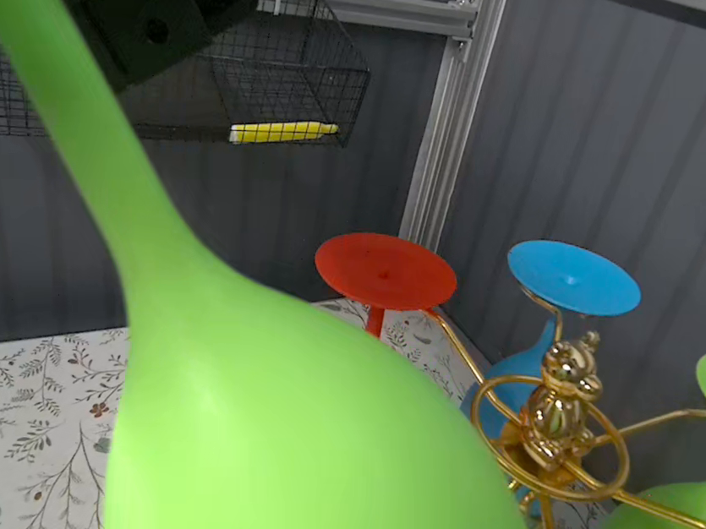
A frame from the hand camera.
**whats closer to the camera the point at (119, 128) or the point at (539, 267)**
point at (119, 128)

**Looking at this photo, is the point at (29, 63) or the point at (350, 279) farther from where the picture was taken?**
point at (350, 279)

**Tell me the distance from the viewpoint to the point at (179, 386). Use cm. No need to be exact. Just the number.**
8

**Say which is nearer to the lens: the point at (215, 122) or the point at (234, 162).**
point at (215, 122)

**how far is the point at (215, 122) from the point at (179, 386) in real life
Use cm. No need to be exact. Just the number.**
48

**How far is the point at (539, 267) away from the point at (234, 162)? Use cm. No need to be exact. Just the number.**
47

